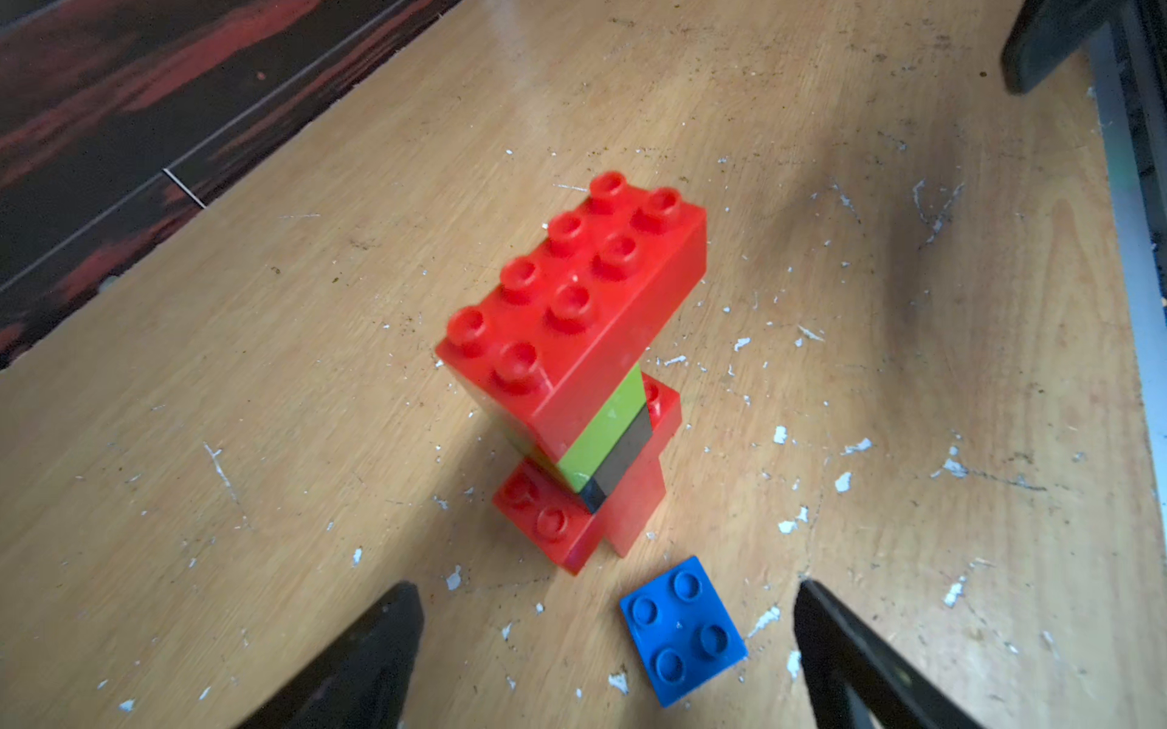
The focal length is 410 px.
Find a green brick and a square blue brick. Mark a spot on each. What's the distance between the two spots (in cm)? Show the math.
Green brick: pixel (605, 429), depth ≈ 10.0 cm
Square blue brick: pixel (681, 631), depth ≈ 13.4 cm
Difference across the image ≈ 7.2 cm
Depth difference = 13.4 - 10.0 = 3.4 cm
Total distance = sqrt(difference across the image^2 + depth difference^2) = sqrt(7.2^2 + 3.4^2) = 8.0 cm
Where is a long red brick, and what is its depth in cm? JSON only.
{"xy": [568, 271], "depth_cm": 9.0}
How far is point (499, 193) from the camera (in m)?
0.319
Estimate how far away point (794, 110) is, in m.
0.309
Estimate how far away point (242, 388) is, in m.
0.258
